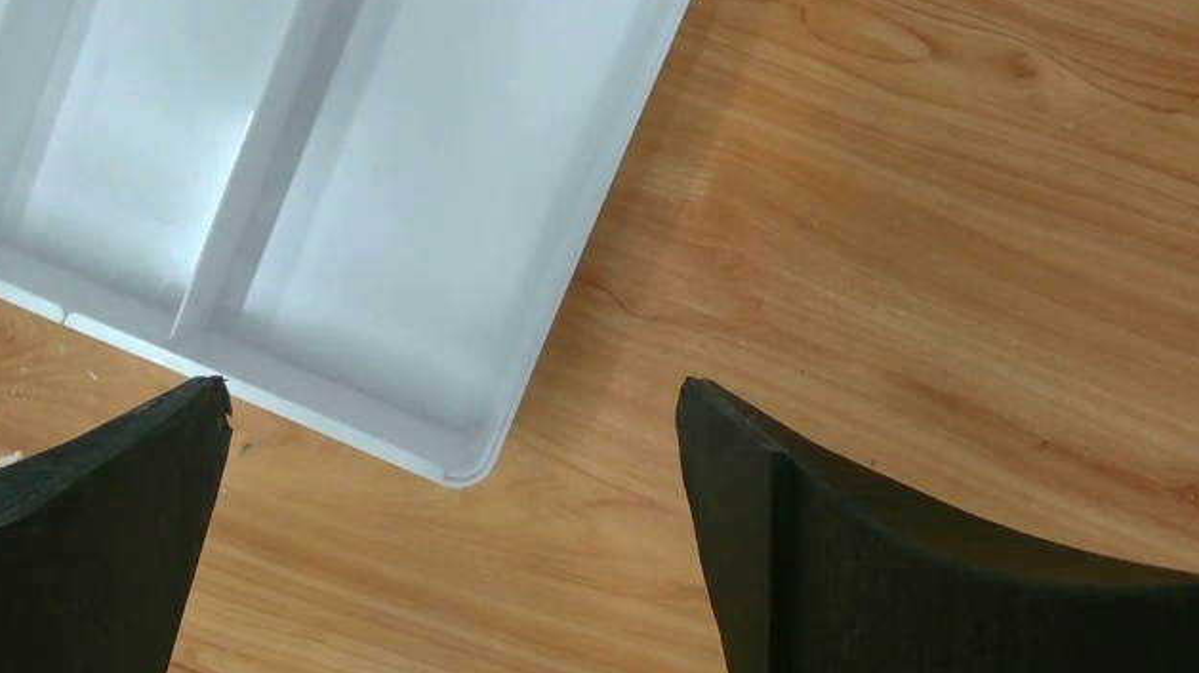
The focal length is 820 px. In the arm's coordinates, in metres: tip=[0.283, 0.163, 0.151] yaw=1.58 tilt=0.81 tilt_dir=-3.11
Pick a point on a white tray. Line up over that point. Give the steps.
White tray: at (212, 84)
Spot straight below the gripper: (473, 324)
Gap right in the picture ≈ -0.087 m
Gap up in the picture ≈ 0.080 m
Picture right, in the arm's axes = (cos(yaw), sin(yaw)) = (cos(1.58), sin(1.58)) = (-0.009, 1.000)
Picture up, in the arm's axes = (-sin(yaw), cos(yaw)) = (-1.000, -0.009)
Move = gap right × picture right + gap up × picture up = -0.087 × (-0.009, 1.000) + 0.080 × (-1.000, -0.009) = (-0.079, -0.088) m
Target = tip + move = (0.283, 0.163) + (-0.079, -0.088) = (0.204, 0.075) m
Distance to move = √((-0.079)² + (-0.088)²) = 0.118 m
Lined up before the move (within 0.02 m)? 0.118 ≥ 0.02, so no
